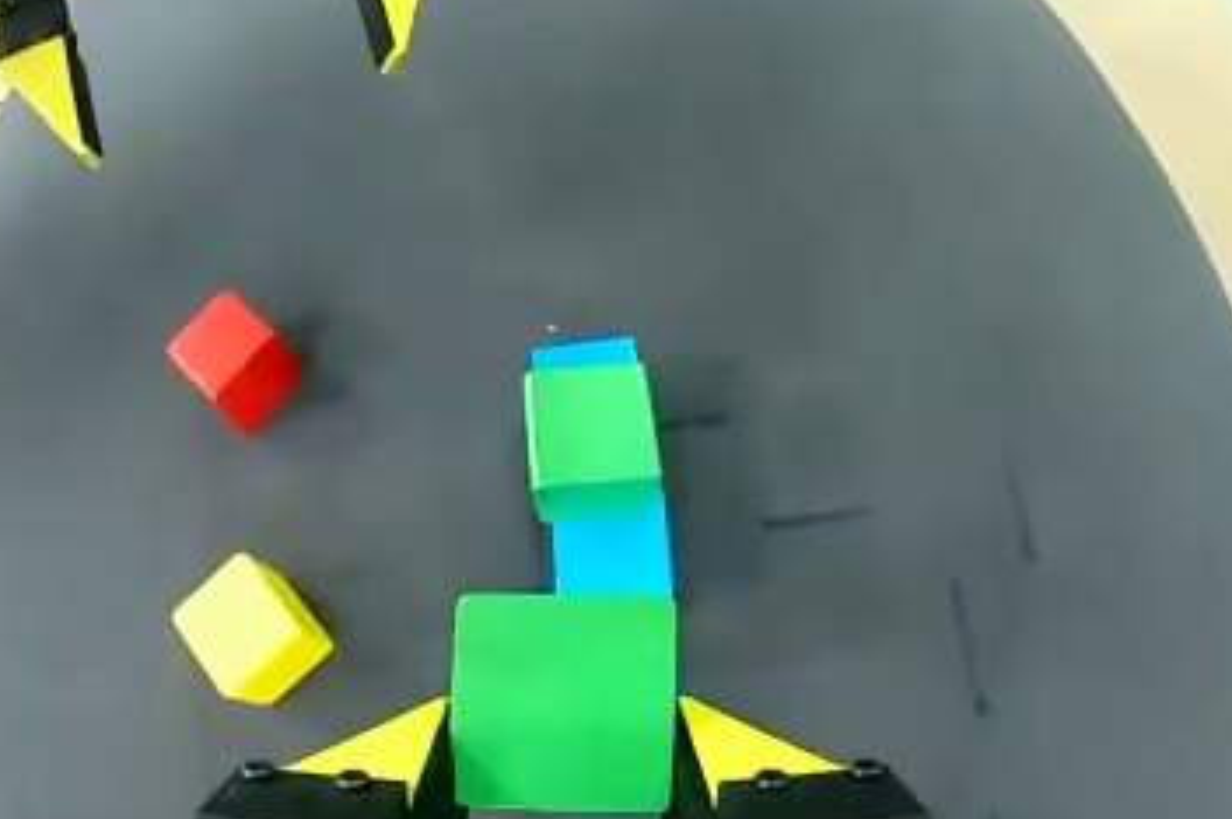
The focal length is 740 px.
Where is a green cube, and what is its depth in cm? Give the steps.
Location: (561, 677)
Opposite edges: (453, 703), (673, 703)
Size in pixels = 673 − 453 = 220 px
Real size ≈ 2.7 cm
Distance = focal length × real size ÷ size in pixels = 740 × 2.7 ÷ 220 = 9.1 cm
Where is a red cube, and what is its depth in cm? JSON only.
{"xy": [229, 344], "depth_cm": 21.6}
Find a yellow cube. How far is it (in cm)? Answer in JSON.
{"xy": [243, 624], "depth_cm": 18.0}
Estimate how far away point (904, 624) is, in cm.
20.9
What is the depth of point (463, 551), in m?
0.22
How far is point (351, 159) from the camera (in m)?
0.28
